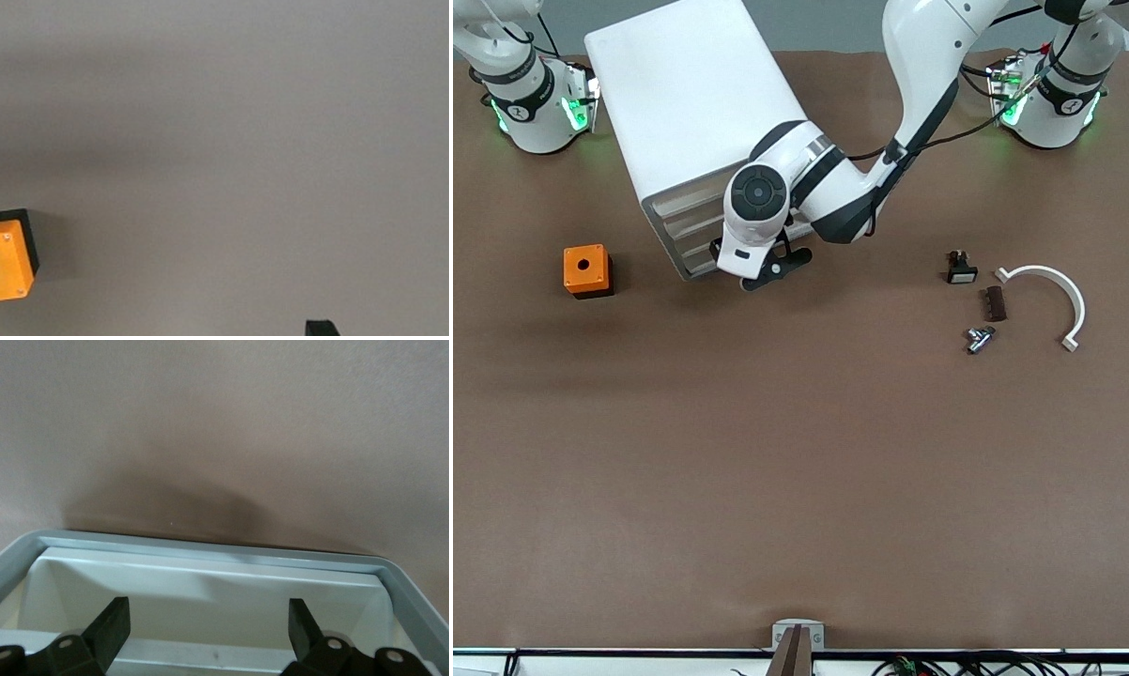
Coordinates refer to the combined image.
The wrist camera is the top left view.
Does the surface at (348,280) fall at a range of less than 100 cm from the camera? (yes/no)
Yes
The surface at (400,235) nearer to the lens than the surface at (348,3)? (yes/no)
No
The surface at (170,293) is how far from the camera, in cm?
Approximately 64.6 cm
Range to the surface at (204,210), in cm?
Approximately 61.3 cm
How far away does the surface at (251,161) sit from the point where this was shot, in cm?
Approximately 59.7 cm
